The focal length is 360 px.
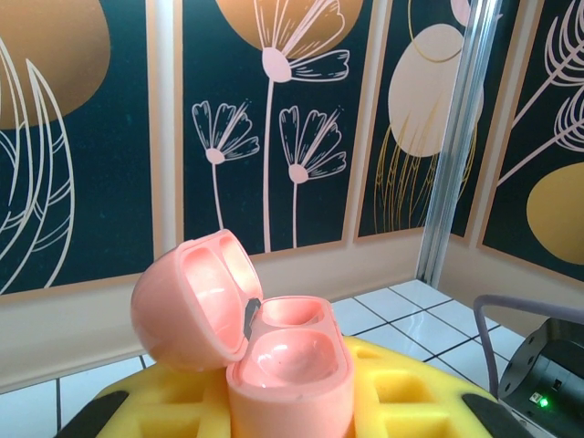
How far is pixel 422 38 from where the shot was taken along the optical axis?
66.0cm

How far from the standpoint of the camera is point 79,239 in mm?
456

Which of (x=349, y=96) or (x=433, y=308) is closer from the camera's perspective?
(x=349, y=96)

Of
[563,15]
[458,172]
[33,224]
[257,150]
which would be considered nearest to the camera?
[33,224]

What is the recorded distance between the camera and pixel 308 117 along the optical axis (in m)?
0.58

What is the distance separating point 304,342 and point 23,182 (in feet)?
1.51

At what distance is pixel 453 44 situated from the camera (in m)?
0.71

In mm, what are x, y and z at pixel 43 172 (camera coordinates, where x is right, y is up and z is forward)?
(-286, 56, 414)

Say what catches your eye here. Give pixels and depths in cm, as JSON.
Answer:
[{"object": "open coral-pink charging case", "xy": [287, 357], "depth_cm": 6.6}]

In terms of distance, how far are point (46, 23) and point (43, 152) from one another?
13.6 centimetres

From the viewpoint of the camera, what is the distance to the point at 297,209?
0.63m

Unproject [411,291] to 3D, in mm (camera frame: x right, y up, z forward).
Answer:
(259, -150, 767)

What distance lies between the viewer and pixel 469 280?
79.5 centimetres

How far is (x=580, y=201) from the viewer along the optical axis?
61.1 centimetres

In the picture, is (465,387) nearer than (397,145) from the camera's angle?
Yes

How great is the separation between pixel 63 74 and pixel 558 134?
29.89 inches

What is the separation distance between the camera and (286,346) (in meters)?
0.07

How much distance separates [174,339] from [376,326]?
0.62m
